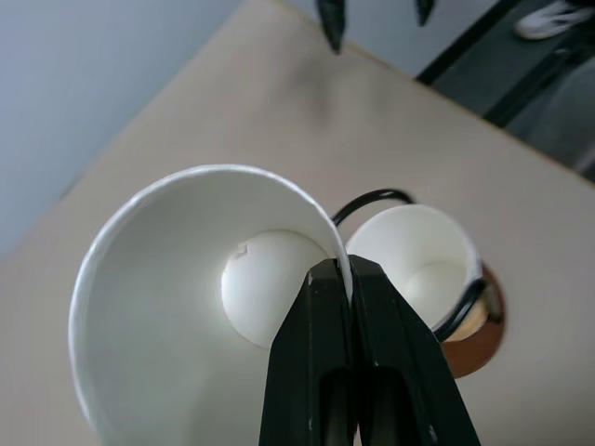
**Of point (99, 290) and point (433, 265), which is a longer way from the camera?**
Point (433, 265) is more distant.

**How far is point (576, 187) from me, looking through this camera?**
10.5 inches, roughly.

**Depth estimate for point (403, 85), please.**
Point (403, 85) sits about 13.8 inches away.

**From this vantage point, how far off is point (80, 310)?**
Looks like 3.0 inches.

